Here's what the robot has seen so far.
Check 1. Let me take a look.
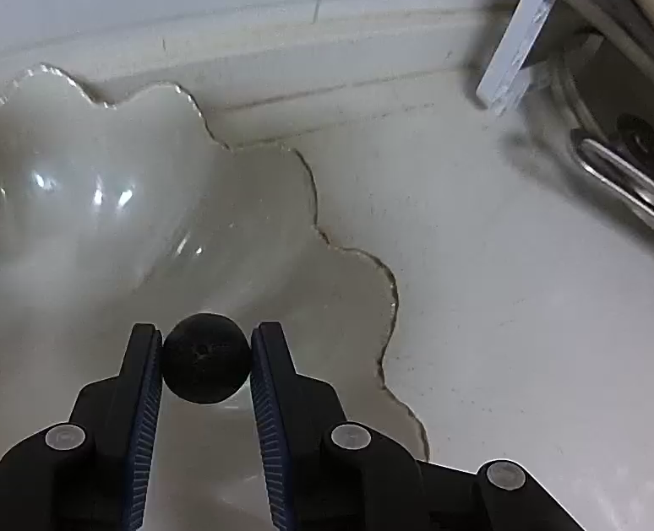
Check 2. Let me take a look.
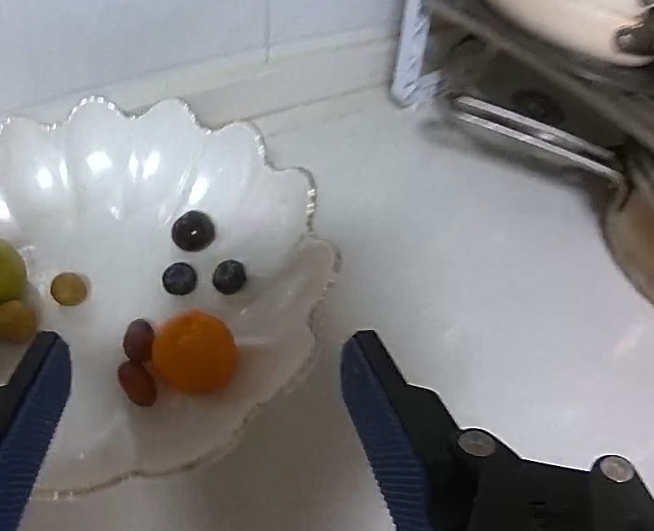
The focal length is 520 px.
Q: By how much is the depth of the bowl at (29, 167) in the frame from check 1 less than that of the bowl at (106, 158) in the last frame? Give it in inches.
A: 5.4
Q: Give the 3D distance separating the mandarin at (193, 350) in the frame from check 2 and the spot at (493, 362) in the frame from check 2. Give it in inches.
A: 7.4
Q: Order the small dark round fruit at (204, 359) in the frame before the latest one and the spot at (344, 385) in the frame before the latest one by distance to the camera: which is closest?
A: small dark round fruit at (204, 359) in the frame before the latest one
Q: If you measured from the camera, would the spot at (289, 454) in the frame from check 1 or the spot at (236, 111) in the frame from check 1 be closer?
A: spot at (289, 454) in the frame from check 1
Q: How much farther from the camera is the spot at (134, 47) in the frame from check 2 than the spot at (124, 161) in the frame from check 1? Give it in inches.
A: 5.7
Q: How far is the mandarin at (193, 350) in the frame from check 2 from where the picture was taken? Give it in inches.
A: 10.2
